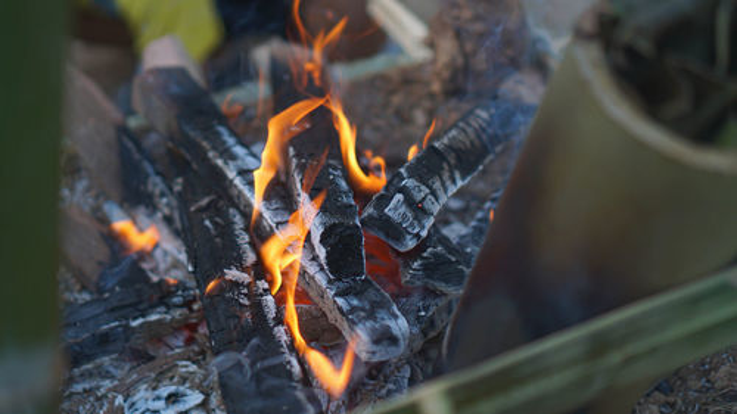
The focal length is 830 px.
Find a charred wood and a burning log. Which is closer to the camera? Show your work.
Charred wood: pixel (239, 310), depth ≈ 69.6 cm
Burning log: pixel (236, 181), depth ≈ 77.8 cm
Comparison: 69.6 < 77.8
Closer: charred wood
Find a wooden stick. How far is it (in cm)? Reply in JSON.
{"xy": [442, 171], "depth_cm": 78.9}
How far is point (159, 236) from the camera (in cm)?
87.4
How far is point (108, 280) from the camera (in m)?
0.850
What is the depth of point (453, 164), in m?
0.808
